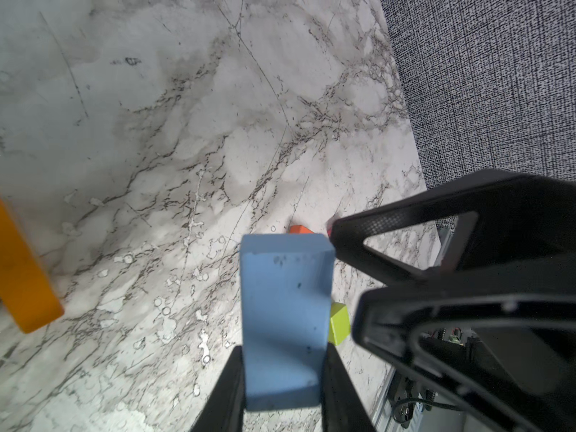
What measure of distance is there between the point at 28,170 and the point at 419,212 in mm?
187

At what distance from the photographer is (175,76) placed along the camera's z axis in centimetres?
17.5

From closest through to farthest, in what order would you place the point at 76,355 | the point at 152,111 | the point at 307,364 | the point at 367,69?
the point at 307,364, the point at 76,355, the point at 152,111, the point at 367,69

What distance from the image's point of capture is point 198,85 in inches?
7.32

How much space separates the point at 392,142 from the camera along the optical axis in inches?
16.43

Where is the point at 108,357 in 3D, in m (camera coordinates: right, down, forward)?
(-0.105, 0.077, 0.134)

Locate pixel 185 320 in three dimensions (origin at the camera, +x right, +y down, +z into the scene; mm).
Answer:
(-72, 69, 164)

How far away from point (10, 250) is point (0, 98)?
0.248ft

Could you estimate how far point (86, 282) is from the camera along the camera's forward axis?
0.427 ft

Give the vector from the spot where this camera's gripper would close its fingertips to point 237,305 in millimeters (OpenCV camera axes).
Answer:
(-36, 15, 101)

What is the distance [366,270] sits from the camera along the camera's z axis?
0.110 metres

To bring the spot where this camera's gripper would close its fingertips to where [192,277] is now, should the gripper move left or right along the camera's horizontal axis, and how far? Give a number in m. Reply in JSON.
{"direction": "left", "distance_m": 0.064}

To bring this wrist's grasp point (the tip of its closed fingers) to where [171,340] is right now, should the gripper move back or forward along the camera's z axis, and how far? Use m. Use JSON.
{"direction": "forward", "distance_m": 0.065}

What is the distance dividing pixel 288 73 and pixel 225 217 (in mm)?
163

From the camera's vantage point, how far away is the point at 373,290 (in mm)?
64

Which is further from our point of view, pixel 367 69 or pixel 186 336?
pixel 367 69

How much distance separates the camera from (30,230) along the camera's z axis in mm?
117

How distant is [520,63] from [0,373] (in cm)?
67.3

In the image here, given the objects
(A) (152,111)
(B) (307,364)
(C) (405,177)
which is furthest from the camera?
(C) (405,177)

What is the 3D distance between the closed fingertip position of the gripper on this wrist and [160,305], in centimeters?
10.1

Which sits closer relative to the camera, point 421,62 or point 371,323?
point 371,323

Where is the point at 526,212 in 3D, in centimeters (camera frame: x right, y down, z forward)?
(9.4, -0.1, 9.9)

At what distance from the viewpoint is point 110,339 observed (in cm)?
13.5

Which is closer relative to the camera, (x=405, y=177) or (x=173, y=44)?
(x=173, y=44)

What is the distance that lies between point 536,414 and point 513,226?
0.208 feet

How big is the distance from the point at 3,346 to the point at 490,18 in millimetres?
662

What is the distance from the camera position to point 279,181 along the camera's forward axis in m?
0.236
